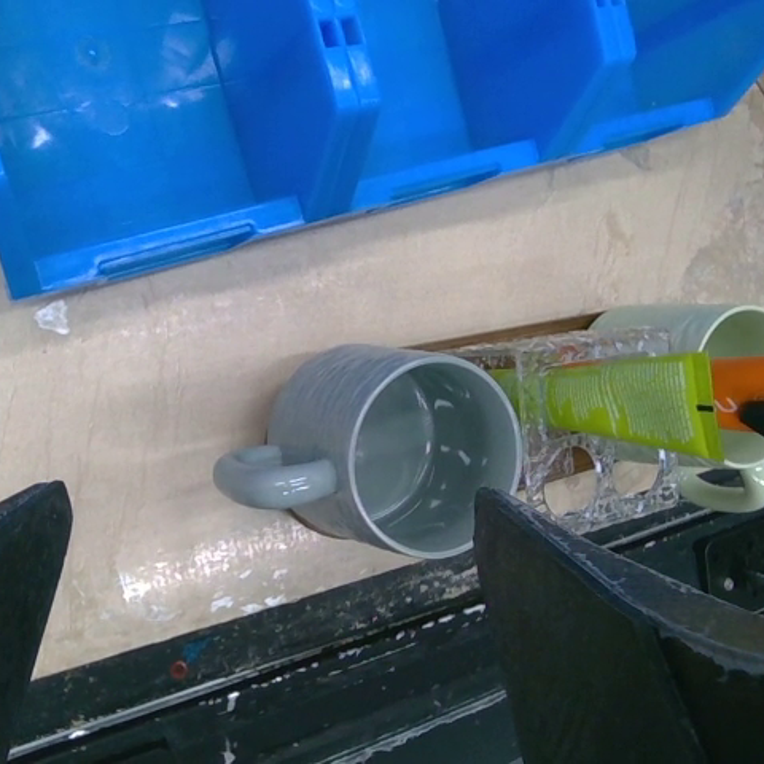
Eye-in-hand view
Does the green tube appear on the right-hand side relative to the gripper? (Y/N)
Y.

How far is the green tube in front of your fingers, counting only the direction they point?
About 11.6 cm.

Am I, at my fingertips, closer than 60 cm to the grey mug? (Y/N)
Y.

